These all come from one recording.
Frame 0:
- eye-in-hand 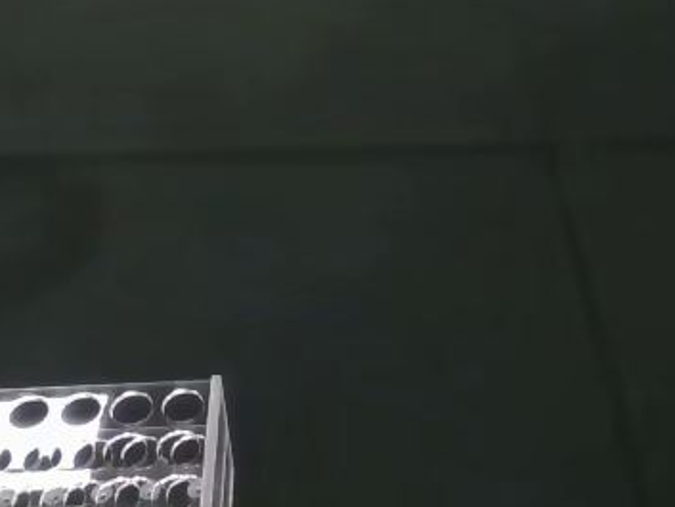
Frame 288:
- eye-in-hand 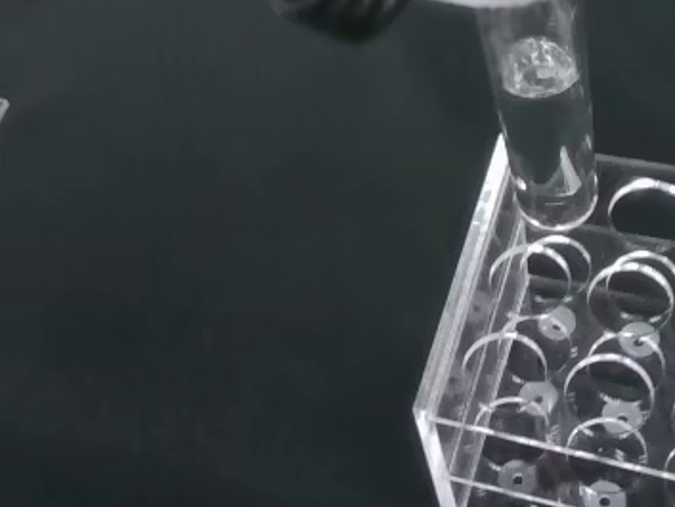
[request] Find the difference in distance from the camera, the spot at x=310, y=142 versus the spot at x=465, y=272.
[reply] 0.124 m
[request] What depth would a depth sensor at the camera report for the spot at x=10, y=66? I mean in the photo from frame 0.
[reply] 0.895 m
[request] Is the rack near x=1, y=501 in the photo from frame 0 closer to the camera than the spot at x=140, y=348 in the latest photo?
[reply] no
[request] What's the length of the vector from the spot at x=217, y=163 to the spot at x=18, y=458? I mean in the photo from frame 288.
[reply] 0.118 m
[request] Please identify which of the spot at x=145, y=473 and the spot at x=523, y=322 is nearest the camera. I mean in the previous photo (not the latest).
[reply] the spot at x=145, y=473
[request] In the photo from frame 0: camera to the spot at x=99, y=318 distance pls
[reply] 0.698 m
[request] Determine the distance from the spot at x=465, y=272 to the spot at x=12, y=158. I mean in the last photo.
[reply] 0.211 m
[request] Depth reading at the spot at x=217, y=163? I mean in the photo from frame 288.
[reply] 0.409 m
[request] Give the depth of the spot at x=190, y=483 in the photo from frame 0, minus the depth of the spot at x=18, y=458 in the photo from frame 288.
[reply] 0.185 m
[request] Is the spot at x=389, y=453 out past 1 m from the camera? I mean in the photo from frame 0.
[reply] no
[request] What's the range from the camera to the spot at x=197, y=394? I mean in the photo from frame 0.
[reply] 0.565 m
